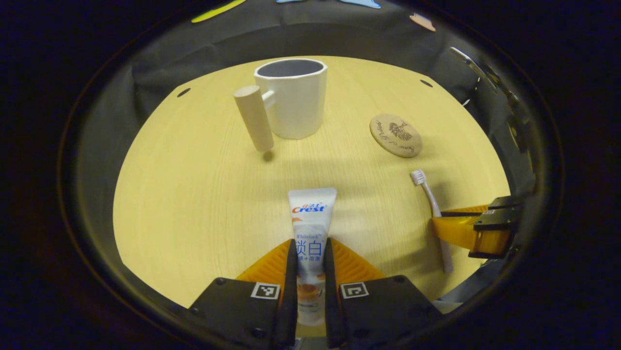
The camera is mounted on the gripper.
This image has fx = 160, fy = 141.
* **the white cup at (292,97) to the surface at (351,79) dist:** 10.5 in
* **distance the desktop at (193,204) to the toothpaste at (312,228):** 6.4 in
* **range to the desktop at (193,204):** 6.4 in
